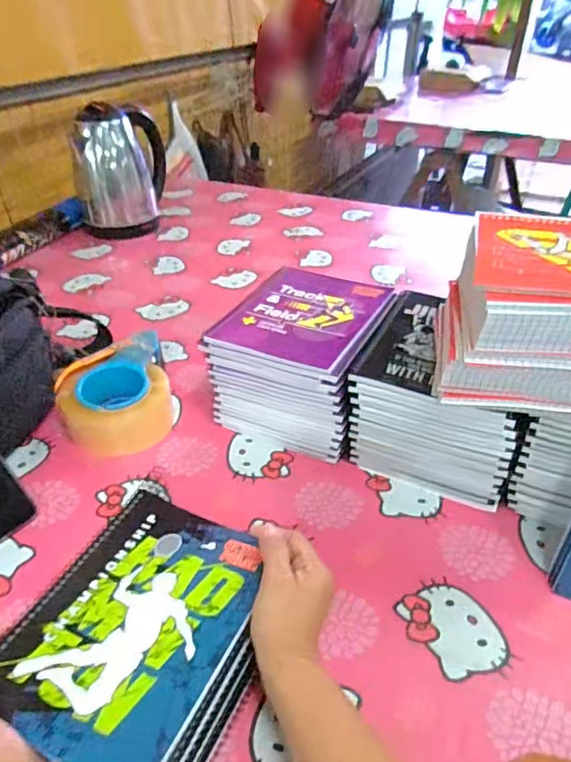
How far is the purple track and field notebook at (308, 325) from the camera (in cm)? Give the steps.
Opposite edges: (201, 343), (394, 291)
Physical size ≈ 22.9 cm
Size in pixels = √((394 − 201)² + (343 − 291)²) = 200 px
Focal length ≈ 520 px
Depth = focal length × physical size ÷ size in pixels = 520 × 22.9 ÷ 200 = 59.5 cm
